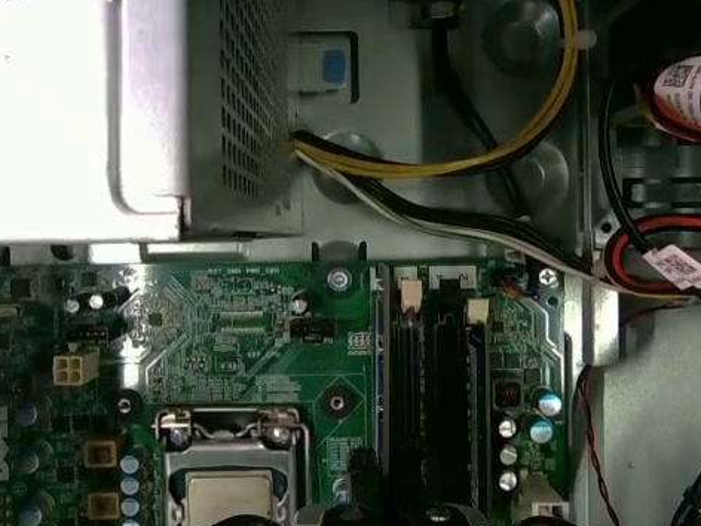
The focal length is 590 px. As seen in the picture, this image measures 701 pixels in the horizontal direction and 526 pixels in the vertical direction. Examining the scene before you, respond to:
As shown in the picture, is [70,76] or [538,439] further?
[538,439]

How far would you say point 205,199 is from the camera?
7.3cm

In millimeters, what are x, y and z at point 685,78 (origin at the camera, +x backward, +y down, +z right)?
(-145, -46, 84)

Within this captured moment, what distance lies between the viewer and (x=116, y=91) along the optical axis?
0.063 meters

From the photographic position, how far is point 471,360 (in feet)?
0.630

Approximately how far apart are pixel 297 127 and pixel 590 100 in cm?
10.5

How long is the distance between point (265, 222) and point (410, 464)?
66mm

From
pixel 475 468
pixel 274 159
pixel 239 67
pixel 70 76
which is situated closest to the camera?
pixel 70 76

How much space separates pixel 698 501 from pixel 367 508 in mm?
112

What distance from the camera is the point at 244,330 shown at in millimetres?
207

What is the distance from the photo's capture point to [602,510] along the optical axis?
8.65 inches

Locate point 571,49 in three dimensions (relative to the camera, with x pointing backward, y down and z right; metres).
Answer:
(-0.155, -0.057, 0.059)

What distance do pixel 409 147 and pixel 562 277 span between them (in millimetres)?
71

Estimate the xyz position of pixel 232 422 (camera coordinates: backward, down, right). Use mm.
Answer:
(-206, 55, -41)

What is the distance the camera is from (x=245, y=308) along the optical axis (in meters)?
0.207

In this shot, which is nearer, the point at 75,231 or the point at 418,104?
the point at 75,231

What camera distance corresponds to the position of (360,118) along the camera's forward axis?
21.4 cm

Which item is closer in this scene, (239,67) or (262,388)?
(239,67)

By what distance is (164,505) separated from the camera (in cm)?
20.4

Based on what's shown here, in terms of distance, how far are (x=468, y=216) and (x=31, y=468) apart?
17.7 cm

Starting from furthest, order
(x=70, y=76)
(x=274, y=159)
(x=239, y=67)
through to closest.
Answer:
1. (x=274, y=159)
2. (x=239, y=67)
3. (x=70, y=76)

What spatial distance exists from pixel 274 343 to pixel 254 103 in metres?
0.111

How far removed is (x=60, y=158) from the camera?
6.4 cm
